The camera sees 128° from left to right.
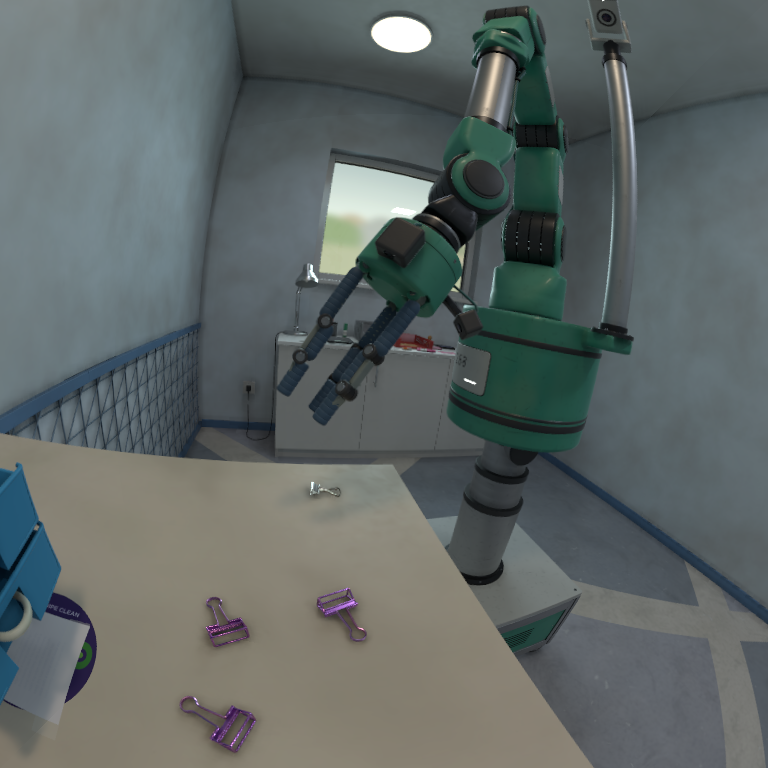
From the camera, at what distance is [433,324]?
2.540 metres

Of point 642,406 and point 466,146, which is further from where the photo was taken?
point 642,406

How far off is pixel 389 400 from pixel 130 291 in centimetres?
154.3

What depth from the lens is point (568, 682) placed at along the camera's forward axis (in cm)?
68.8

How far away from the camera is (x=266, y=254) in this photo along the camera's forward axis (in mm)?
2097

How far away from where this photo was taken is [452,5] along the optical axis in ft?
3.058

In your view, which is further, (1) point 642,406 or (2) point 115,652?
(1) point 642,406

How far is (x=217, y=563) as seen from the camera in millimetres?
281

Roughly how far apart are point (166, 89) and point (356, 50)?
4.326 feet

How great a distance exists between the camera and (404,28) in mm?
1157

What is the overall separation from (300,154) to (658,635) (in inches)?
129.18

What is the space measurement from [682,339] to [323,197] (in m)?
2.480

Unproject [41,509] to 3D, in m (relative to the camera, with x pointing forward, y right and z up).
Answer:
(0.248, -0.417, -0.153)

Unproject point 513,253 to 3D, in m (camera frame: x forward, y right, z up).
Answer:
(0.671, 0.280, 0.282)

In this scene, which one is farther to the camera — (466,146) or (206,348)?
(206,348)

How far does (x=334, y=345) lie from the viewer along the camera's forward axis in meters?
1.922

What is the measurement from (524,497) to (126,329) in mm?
2206

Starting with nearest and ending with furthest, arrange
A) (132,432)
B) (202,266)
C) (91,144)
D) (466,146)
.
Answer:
1. (466,146)
2. (91,144)
3. (132,432)
4. (202,266)

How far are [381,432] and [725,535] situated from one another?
2149 millimetres

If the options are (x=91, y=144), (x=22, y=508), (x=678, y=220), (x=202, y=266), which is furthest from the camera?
(x=202, y=266)

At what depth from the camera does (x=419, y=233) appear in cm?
27.9

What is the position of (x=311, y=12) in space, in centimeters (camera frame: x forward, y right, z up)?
(104.1, -39.3, 201.2)

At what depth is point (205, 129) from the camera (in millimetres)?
1359
